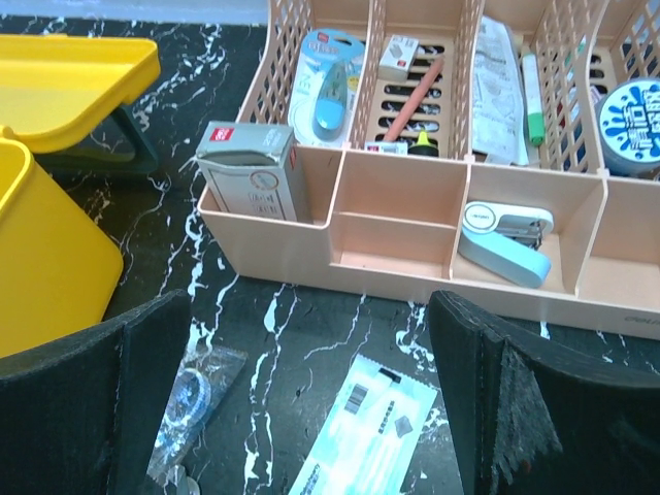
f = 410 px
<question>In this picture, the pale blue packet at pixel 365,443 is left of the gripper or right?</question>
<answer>right</answer>
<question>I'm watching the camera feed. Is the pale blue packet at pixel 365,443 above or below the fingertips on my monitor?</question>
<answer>below</answer>
